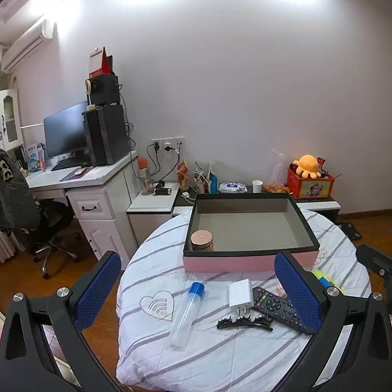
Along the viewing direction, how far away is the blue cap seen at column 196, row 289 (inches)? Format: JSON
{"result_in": 12}
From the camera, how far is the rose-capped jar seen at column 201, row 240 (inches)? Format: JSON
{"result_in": 14}
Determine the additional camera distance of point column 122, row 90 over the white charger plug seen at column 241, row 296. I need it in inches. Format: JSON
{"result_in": 33}
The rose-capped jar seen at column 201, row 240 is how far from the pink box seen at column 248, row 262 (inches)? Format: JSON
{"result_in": 4}
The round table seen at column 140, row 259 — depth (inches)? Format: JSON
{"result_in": 16}
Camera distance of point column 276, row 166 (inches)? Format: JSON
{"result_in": 47}
